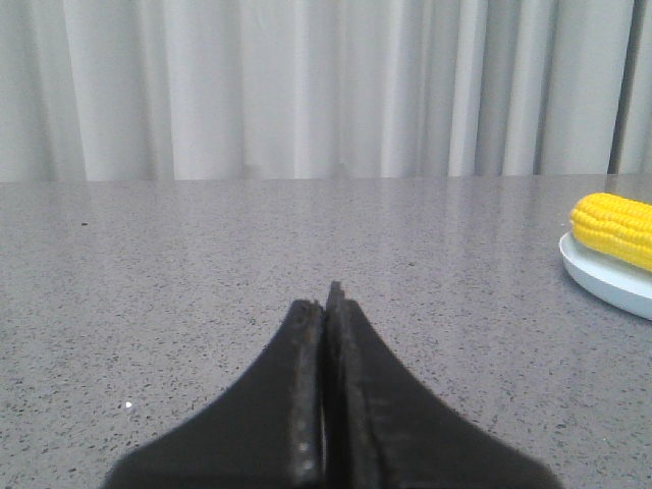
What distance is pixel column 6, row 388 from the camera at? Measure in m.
0.271 m
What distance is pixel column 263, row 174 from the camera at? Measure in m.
0.769 m
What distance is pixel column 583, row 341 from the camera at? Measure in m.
0.313 m
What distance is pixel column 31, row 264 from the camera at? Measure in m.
0.437 m
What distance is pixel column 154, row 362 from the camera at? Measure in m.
0.294 m
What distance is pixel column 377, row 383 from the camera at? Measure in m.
0.080 m
